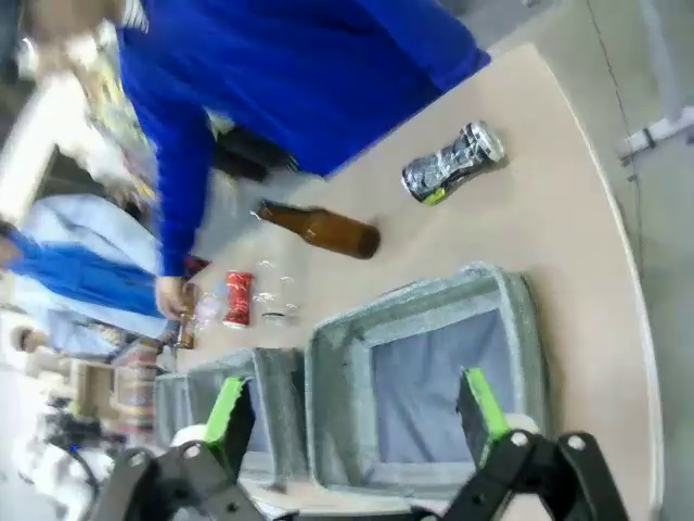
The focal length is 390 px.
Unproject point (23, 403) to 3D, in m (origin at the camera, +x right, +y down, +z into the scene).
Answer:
(-3.929, 1.617, 3.395)

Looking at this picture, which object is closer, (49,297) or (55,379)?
(49,297)

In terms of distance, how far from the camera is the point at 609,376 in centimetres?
30.4

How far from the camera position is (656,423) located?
0.256 m

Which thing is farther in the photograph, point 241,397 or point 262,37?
point 262,37

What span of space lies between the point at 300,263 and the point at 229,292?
302 mm

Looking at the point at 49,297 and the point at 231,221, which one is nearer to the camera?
the point at 49,297

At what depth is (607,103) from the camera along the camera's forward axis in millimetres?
1106

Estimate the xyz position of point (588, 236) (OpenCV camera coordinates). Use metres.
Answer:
(0.246, -0.034, 0.349)

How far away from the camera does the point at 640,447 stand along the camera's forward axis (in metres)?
0.261

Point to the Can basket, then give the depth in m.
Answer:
(419, 304), 0.444 m

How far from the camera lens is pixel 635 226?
0.995 m

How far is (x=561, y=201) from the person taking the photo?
0.379 m

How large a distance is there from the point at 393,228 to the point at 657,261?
36.57 inches

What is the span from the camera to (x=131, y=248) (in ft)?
3.717

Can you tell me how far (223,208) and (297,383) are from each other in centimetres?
282.0

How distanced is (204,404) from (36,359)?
4.580 m

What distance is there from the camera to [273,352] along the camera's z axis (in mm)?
599
